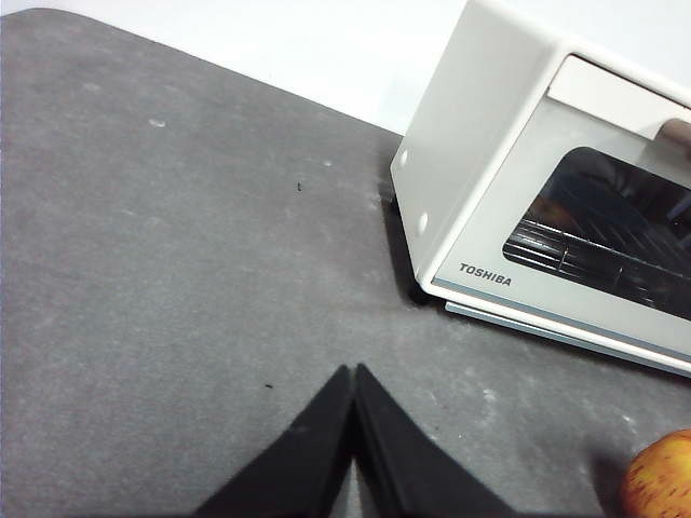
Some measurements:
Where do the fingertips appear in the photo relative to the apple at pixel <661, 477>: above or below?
The fingertips appear above the apple at pixel <661, 477> in the photo.
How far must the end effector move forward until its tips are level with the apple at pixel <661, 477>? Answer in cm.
About 9.8 cm.
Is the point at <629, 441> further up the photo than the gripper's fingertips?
No.
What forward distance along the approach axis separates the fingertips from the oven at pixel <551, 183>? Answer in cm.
Around 20.1 cm forward.
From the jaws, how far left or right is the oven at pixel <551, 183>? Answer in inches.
4.8 in to the right, approximately.
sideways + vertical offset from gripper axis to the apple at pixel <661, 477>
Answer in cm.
Move 16.1 cm to the right and 12.8 cm down.
